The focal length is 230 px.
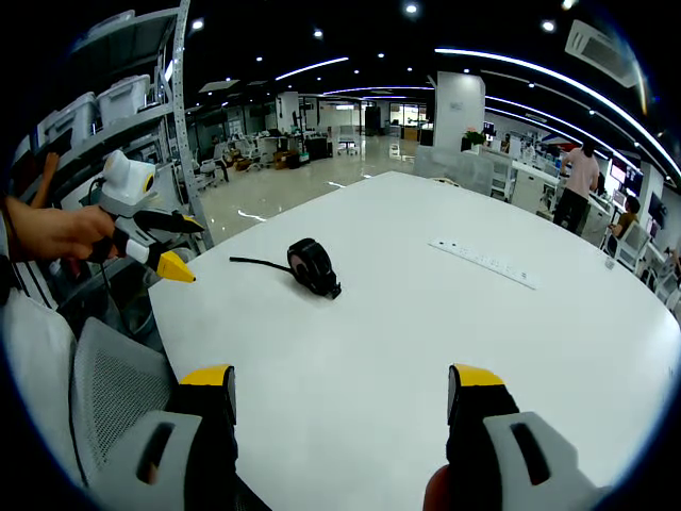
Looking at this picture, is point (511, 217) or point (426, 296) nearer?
point (426, 296)

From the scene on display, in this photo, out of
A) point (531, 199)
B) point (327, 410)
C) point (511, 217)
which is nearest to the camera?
point (327, 410)

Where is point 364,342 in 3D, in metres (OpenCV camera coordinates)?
(0.028, 0.114, 0.311)

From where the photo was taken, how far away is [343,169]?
4.127m

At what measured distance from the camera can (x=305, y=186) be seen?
11.122ft

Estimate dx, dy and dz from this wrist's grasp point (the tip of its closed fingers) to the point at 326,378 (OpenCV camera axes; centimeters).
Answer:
(-2.8, 8.8, 14.0)

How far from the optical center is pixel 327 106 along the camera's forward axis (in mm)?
5004

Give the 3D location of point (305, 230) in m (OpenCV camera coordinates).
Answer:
(-0.103, -0.087, 0.584)

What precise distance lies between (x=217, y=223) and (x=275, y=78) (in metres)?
4.649

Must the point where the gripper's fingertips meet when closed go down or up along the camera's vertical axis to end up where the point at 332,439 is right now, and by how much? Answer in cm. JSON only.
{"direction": "down", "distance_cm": 13.8}

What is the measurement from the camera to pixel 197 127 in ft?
14.085

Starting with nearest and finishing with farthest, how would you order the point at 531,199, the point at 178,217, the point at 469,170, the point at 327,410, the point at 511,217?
the point at 327,410
the point at 178,217
the point at 511,217
the point at 469,170
the point at 531,199

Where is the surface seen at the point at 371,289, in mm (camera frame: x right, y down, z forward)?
(49, 46, 401)

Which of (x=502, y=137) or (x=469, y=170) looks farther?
(x=502, y=137)

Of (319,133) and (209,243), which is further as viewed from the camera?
(319,133)

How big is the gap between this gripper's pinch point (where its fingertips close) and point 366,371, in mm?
170

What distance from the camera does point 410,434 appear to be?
19.7 centimetres

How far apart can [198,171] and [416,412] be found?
5311mm

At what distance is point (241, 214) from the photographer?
268.5 centimetres

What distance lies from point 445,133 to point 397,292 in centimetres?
596.0

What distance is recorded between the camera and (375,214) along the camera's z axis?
65.7 centimetres

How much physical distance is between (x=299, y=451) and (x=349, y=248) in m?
0.412

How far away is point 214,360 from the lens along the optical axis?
27.8cm

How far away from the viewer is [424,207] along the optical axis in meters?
0.703

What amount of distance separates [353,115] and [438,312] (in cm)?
630.4

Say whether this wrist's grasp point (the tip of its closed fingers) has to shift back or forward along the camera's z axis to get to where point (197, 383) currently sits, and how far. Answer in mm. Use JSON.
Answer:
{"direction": "back", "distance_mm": 45}

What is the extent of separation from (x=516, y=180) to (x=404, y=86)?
4500 millimetres
